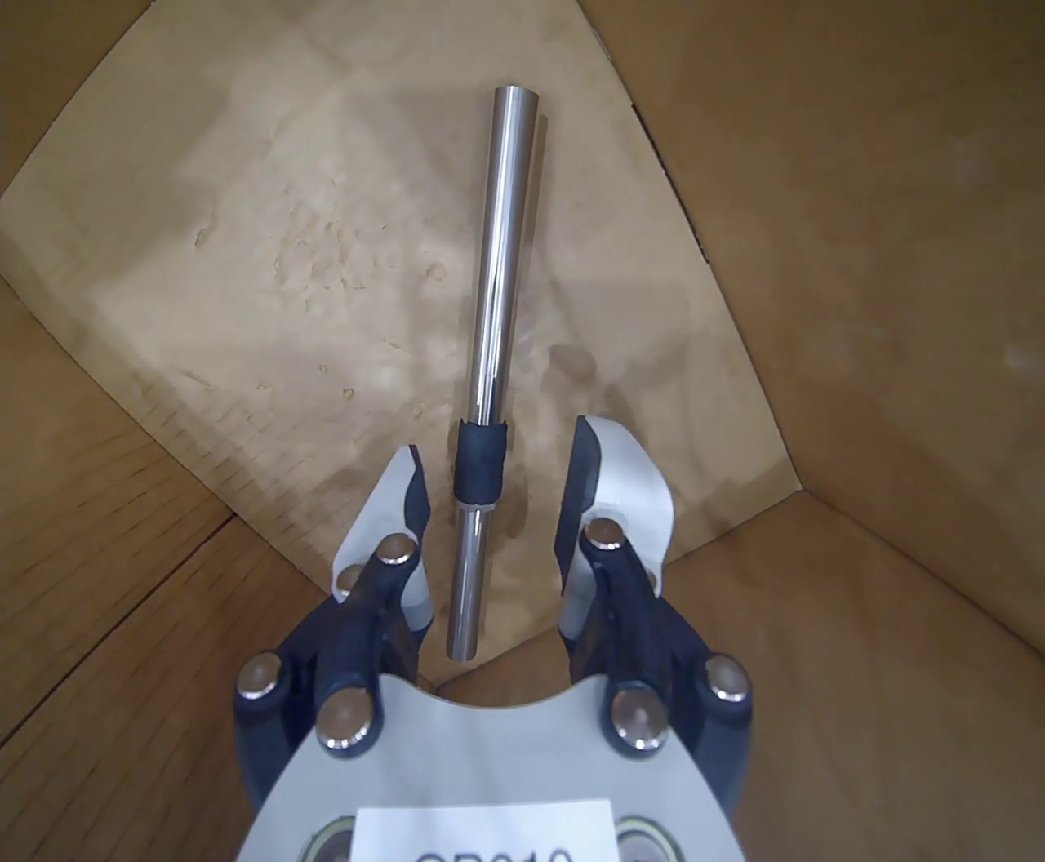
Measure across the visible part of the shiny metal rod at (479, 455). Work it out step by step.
Actual size: about 22.3 cm
Edges: (458, 661), (518, 86)
Apparent size = sqrt((518 - 458)^2 + (661 - 86)^2) = 578 px
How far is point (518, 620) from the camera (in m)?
0.21
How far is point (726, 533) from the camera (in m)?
0.19
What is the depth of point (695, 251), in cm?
15.5
